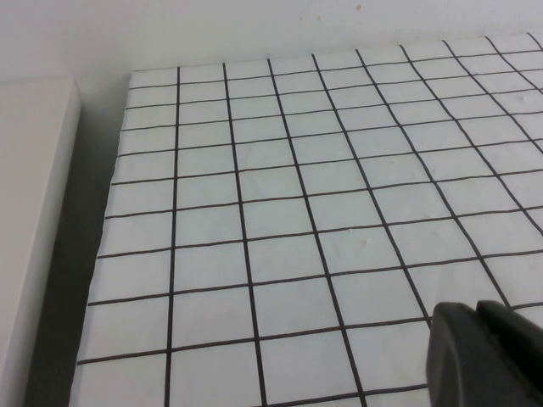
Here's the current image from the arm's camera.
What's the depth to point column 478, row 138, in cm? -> Point column 478, row 138 sits about 44.3 centimetres away.
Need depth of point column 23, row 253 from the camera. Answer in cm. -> Estimated at 37.6 centimetres.
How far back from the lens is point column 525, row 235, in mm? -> Depth: 353 millimetres.
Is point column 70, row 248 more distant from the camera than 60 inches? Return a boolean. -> False
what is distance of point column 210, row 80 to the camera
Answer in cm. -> Estimated at 55.0 centimetres.
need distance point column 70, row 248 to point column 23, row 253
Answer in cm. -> Somewhere around 27.3 centimetres.
